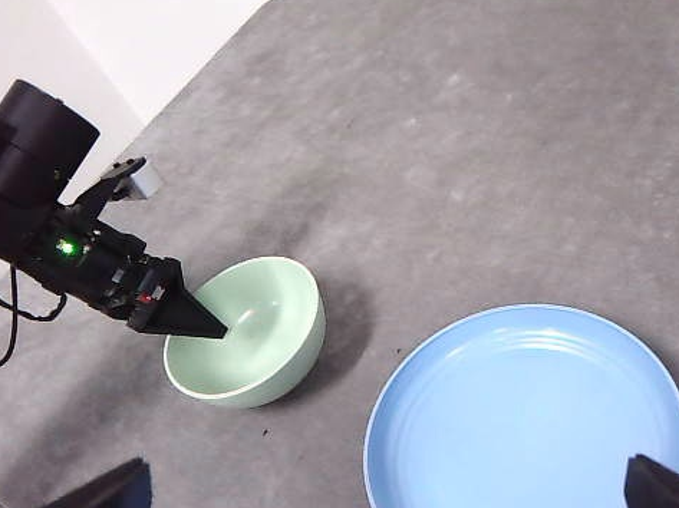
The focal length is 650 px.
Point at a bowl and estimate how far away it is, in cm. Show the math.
Pixel: (254, 332)
Edges: (209, 402), (295, 262)
Size in pixels = sqrt((295 - 209)**2 + (402 - 262)**2) = 164 px
Actual size ~ 13.6 cm
Depth = focal length * actual size / size in pixels = 650 * 13.6 / 164 = 53.9 cm
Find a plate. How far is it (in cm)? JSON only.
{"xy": [527, 445], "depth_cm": 41.6}
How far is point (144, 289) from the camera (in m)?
0.479
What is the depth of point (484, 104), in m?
0.648
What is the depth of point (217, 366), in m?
0.552
